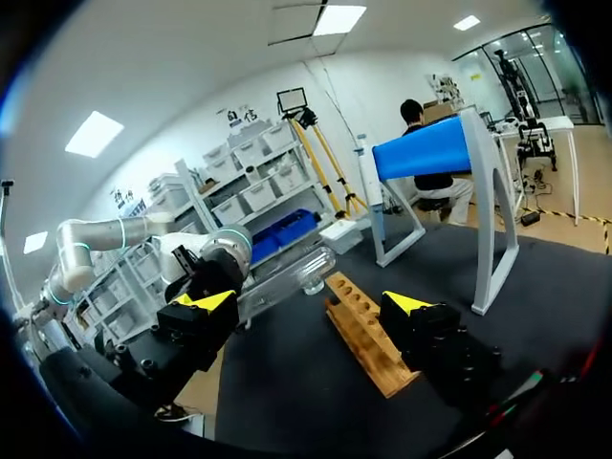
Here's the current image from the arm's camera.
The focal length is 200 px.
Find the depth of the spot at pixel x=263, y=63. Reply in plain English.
It's 1.95 m away.

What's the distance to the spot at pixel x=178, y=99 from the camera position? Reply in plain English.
About 1.68 m from the camera.

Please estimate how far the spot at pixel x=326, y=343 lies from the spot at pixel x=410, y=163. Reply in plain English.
About 0.35 m.

